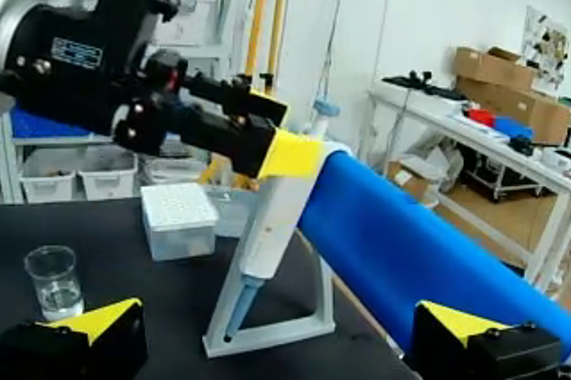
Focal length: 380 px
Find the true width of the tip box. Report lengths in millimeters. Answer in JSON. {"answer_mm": 114}
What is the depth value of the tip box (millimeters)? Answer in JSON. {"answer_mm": 540}
